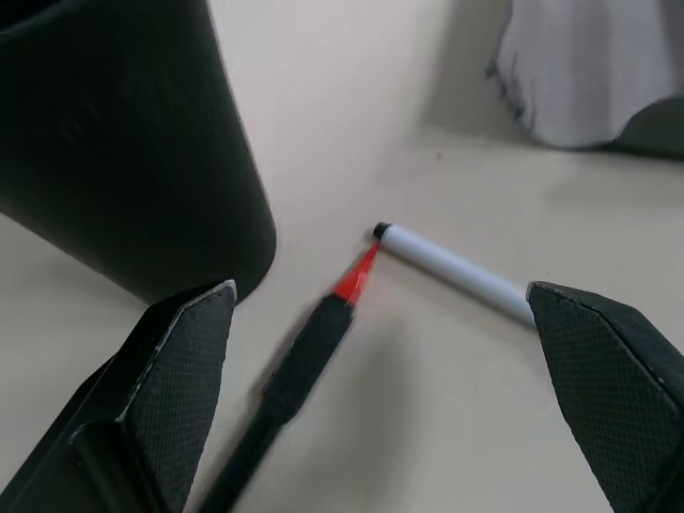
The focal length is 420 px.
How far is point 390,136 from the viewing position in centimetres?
18.3

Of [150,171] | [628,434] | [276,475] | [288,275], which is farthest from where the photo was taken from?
[288,275]

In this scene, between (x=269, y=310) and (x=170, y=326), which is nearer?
(x=170, y=326)

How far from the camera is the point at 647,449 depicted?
6.1 cm

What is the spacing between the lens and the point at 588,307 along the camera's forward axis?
0.08 m

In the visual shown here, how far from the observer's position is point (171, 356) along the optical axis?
0.07m

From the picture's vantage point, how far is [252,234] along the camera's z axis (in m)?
0.14

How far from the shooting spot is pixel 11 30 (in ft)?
0.20

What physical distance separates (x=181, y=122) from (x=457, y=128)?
12.7 cm

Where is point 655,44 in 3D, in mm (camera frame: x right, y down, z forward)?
(141, -98, 188)

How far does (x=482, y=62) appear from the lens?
0.646 ft

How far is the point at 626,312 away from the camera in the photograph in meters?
0.07

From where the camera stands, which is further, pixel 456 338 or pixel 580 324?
pixel 456 338

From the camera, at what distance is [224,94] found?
0.10 meters

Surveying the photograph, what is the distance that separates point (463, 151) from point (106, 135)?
5.39 inches

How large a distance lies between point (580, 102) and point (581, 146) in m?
0.02

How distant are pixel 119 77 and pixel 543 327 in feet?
0.33

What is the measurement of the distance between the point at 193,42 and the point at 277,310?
90 mm

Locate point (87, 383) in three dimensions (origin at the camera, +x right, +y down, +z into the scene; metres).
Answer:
(-0.038, 0.018, 0.061)

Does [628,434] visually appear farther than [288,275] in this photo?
No

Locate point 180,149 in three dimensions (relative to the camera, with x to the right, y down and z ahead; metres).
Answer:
(-0.037, -0.025, 0.095)

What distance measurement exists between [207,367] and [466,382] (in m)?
0.08

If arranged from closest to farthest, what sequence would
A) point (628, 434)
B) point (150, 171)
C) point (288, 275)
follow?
1. point (628, 434)
2. point (150, 171)
3. point (288, 275)
